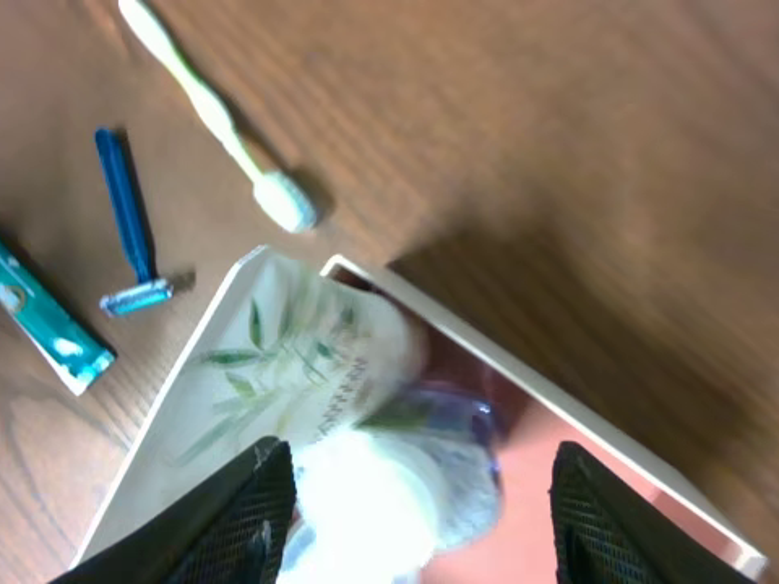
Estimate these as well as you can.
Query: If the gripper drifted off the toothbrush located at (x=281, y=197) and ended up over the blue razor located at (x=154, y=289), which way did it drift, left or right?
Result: left
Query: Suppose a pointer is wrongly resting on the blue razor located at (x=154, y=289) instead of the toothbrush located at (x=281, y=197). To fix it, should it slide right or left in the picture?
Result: right
